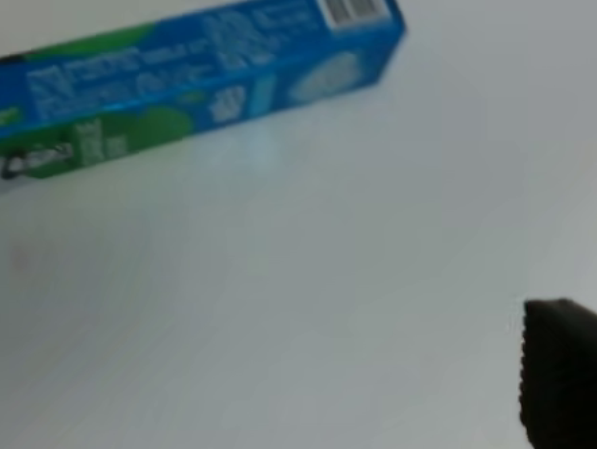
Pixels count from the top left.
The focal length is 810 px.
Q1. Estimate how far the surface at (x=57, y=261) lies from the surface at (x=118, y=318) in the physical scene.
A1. About 4.3 centimeters.

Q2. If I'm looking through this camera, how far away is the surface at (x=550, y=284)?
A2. About 47.4 centimeters.

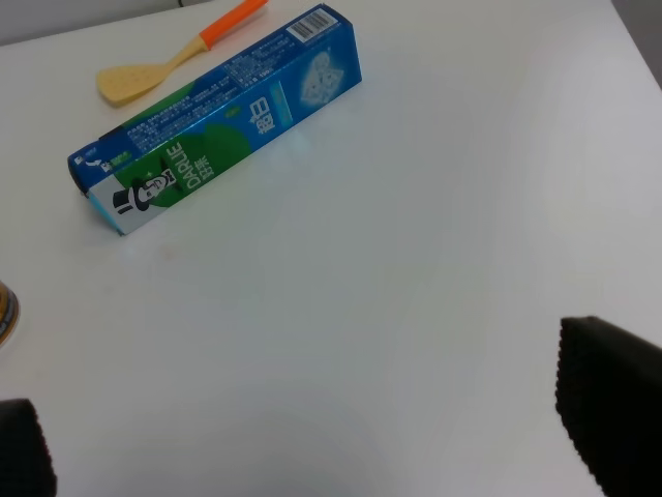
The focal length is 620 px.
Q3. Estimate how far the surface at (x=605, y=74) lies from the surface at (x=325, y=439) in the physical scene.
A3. About 39.8 centimeters.

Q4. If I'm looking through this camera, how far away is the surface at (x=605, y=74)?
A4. About 54.4 centimeters.

